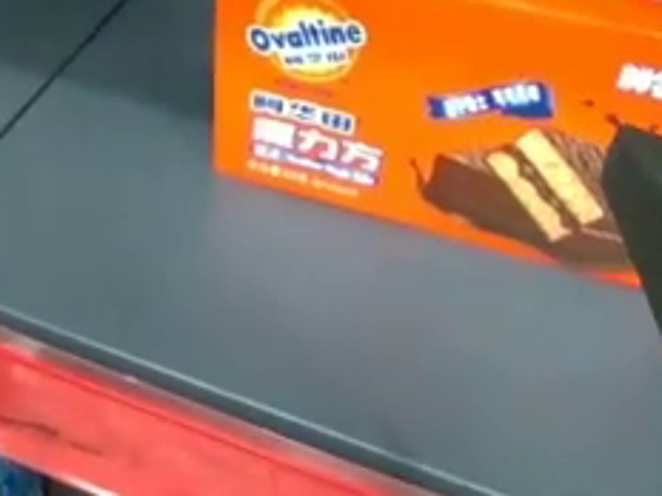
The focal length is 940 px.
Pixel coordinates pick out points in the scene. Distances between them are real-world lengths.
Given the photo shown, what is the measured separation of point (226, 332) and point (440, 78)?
110 millimetres

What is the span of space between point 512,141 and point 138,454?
0.160m

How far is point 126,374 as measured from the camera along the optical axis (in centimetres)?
30.5

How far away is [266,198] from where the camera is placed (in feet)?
1.187

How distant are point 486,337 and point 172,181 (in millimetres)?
130

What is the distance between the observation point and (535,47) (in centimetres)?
29.7

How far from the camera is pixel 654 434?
1.029ft

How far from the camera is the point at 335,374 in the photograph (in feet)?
1.024

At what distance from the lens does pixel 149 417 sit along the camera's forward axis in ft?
0.976

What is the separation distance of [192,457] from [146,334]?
0.043m

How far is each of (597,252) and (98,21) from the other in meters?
0.242

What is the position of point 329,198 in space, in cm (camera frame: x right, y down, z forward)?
(-0.1, -2.0, 36.2)

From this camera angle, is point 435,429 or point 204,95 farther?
point 204,95

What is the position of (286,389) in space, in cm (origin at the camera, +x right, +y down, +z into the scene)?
(-1.5, 4.4, 30.5)

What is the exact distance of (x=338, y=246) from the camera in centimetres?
34.9

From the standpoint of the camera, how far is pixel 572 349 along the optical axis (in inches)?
13.07

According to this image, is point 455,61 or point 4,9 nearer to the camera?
point 455,61

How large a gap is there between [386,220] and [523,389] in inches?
3.18

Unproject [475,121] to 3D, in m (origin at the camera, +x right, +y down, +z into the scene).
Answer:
(0.047, -0.043, 0.322)

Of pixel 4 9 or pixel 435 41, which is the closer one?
pixel 435 41

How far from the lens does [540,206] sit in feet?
1.120
